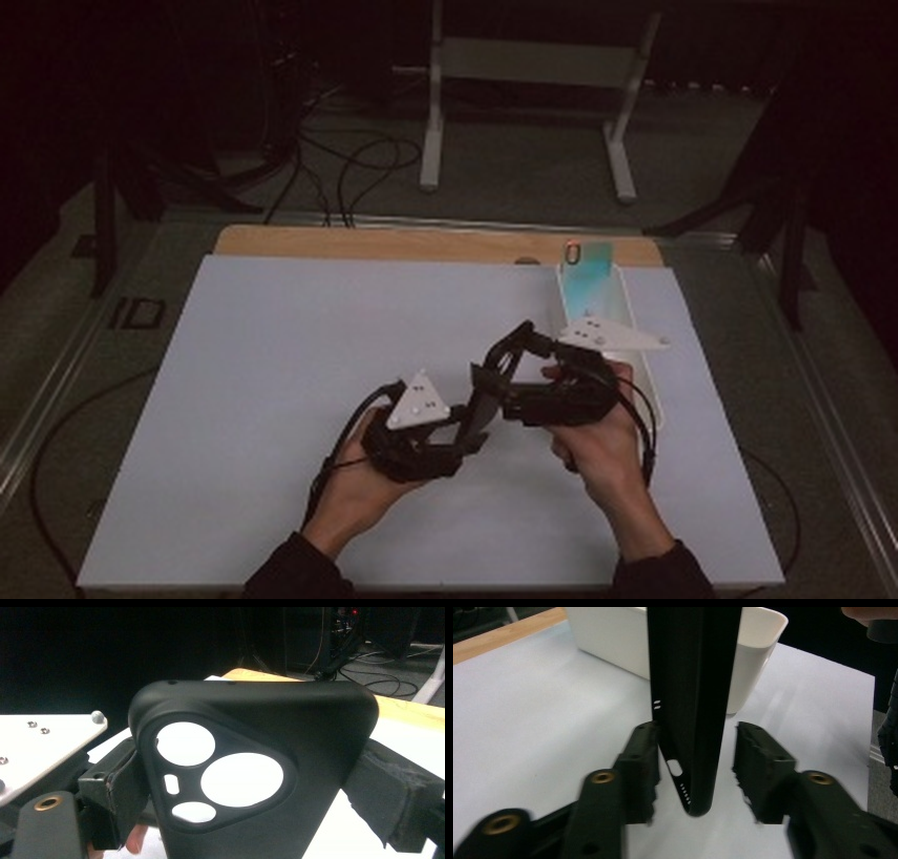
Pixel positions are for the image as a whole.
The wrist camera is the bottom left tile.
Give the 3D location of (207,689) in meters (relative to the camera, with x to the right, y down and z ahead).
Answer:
(-0.004, -0.013, 0.069)

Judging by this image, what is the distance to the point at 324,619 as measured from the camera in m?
1.312

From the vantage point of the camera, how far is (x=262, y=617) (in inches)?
54.91

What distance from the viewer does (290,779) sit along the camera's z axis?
0.080 meters

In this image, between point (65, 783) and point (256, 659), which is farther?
point (256, 659)

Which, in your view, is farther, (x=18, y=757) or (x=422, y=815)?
(x=18, y=757)

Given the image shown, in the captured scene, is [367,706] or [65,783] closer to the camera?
[367,706]

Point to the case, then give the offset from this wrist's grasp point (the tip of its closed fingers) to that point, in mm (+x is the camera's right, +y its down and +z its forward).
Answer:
[315,764], offset (23, 5, -34)

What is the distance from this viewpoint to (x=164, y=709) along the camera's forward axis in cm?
6.7

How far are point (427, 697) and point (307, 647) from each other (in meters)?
0.706

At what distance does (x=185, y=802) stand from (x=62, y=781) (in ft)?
0.354

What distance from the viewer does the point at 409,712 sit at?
39.1 cm

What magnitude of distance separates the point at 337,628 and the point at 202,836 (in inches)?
71.55

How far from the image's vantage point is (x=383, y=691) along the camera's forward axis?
140.2cm

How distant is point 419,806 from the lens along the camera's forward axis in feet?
0.207

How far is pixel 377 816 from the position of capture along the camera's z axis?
73 mm

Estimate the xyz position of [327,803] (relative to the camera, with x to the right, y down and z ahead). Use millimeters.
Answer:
(41, 28, 89)

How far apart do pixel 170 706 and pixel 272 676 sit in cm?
57.3
